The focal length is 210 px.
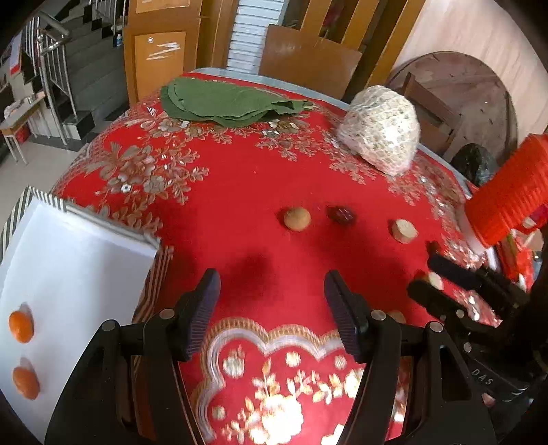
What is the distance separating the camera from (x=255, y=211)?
0.703ft

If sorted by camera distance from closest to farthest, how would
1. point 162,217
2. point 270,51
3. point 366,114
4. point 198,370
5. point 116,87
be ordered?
point 198,370, point 162,217, point 366,114, point 270,51, point 116,87

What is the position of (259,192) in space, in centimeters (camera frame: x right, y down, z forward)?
(-1.3, -3.4, 22.9)

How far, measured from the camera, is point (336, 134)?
32.8 centimetres

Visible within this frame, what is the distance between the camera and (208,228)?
0.630 ft

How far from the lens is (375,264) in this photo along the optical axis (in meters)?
0.214

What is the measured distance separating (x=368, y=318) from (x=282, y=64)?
3.055 ft

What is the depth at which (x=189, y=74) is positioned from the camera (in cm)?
37.8

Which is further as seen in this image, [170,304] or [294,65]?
[294,65]

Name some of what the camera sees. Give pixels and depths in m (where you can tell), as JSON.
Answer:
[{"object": "white striped-rim box", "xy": [86, 246]}, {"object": "round tan fruit", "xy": [297, 219], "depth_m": 0.197}]

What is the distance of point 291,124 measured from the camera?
12.71 inches

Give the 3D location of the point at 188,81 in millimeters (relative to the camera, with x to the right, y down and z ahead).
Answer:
(-154, -263, 305)

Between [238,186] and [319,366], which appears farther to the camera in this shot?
[238,186]

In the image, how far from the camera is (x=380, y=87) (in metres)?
0.273

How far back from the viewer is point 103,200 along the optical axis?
0.176 metres

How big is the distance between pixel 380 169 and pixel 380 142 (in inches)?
1.93

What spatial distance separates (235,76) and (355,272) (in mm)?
484

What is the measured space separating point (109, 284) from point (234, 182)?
16.7 centimetres
